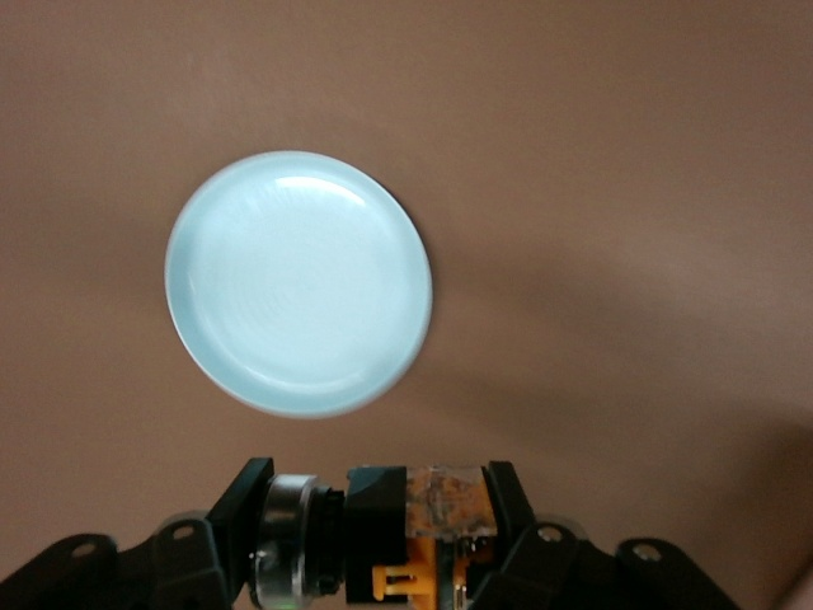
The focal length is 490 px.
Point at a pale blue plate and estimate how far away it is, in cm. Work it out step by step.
Location: (297, 276)
Endpoints: (201, 187), (396, 382)
Size in the image = √((396 - 201)² + (382 - 187)²) = 276 px
Actual size ≈ 19.1 cm
Depth = focal length · actual size / size in the image = 490 · 19.1 / 276 = 33.9 cm
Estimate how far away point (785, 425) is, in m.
0.372
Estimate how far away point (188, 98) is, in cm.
33.5
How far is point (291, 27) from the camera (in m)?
0.323
